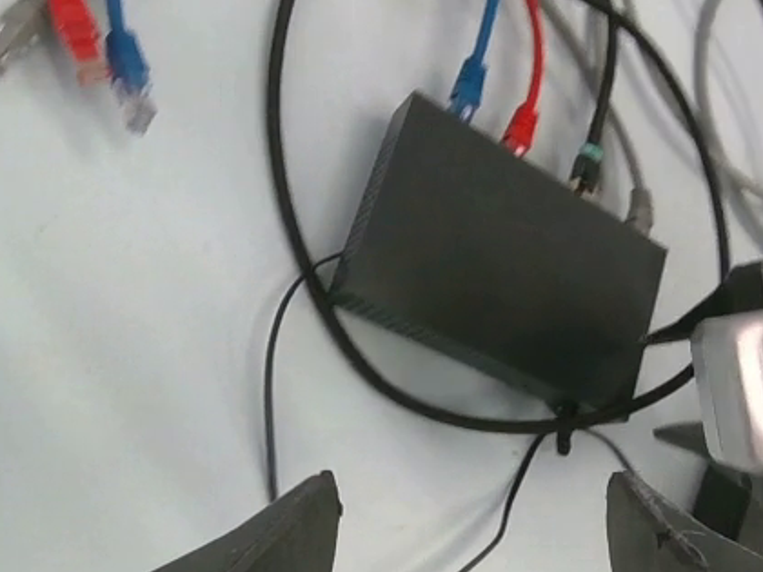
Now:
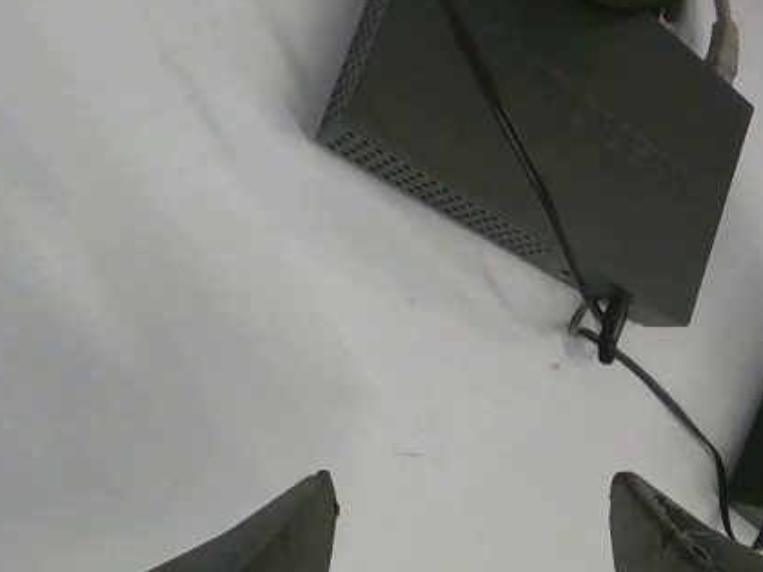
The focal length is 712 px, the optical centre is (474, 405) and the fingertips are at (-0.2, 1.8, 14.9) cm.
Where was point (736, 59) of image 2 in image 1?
[651, 213]
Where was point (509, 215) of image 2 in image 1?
[478, 345]
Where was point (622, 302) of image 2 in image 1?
[572, 408]
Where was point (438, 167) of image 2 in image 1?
[420, 312]
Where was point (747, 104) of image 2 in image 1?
[662, 248]
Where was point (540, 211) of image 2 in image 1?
[505, 340]
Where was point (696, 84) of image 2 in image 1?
[620, 236]
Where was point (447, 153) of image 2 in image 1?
[428, 298]
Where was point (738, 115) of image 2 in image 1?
[655, 258]
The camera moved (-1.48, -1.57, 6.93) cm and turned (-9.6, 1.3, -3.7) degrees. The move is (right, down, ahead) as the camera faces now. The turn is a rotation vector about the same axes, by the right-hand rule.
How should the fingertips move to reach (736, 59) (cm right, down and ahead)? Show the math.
In image 1: (651, 213)
Lens distortion: small
With the camera's turn undone = (651, 213) rotated by (9.6, -1.3, 3.7) degrees = (661, 92)
Shift in x = 661 - 736 = -75 px
Pixels from centre = 661 - 474 = 187 px
Depth = (focal length * move right - pixels from centre * move ahead) / shift = (712 * (-1.48) - 187 * 6.93) / (-75) = (-1053.76 - 1295.91) / (-75) = -2349.67 / (-75) = 31.3 cm
Right of the camera ~ 11.6 cm
Down from the camera ~ -15.4 cm
Offset = (right, down, depth) - fingertips = (11.6, -15.4, 31.3) - (-0.2, 1.8, 14.9) = (11.8, -17.2, 16.4) cm
Would the fingertips close on that exact spot? no
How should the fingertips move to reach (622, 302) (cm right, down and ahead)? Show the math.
In image 1: (572, 408)
Lens distortion: small
With the camera's turn undone = (572, 408) rotated by (9.6, -1.3, 3.7) degrees = (560, 294)
Shift in x = 560 - 622 = -62 px
Pixels from centre = 560 - 474 = 86 px
Depth = (focal length * move right - pixels from centre * move ahead) / shift = (712 * (-1.48) - 86 * 6.93) / (-62) = (-1053.76 - 595.98) / (-62) = -1649.74 / (-62) = 26.6 cm
Right of the camera = (x - centre x) * depth / focal length = (622 - 474) * 26.6 / 712 = 5.5 cm
Down from the camera = (y - centre y) * depth / focal length = (302 - 405) * 26.6 / 712 = -3.8 cm
Offset = (right, down, depth) - fingertips = (5.5, -3.8, 26.6) - (-0.2, 1.8, 14.9) = (5.7, -5.6, 11.7) cm
Would the fingertips close on that exact spot? no
